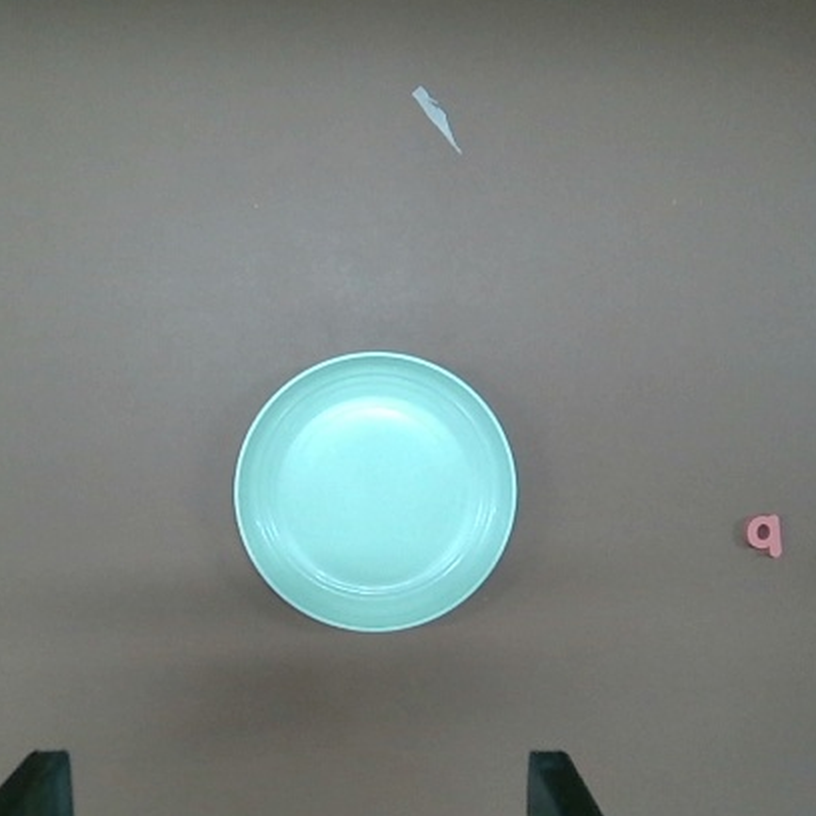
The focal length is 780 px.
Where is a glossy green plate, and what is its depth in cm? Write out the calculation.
Position in the image: (377, 481)
Opposite edges: (235, 492), (515, 492)
Span in the image = 515 − 235 = 280 px
True span ≈ 19.6 cm
Depth = focal length × true span / span in the image = 780 × 19.6 / 280 = 54.6 cm
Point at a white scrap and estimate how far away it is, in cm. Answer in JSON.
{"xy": [427, 101], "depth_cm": 54.6}
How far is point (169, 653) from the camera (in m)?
0.572
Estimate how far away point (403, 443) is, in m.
0.560
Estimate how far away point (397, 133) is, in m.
0.547
